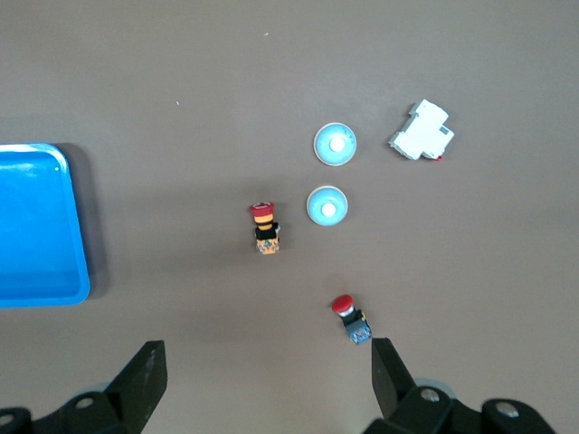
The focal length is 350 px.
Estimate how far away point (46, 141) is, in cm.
54.8
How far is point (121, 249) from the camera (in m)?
0.584
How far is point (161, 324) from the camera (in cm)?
61.2
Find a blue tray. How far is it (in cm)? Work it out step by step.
Location: (42, 262)
Endpoints: (44, 144), (44, 305)
Span in the image = 305 − 144 = 161 px
Actual span ≈ 26.2 cm
Depth = focal length × actual span ÷ span in the image = 350 × 26.2 ÷ 161 = 57.0 cm
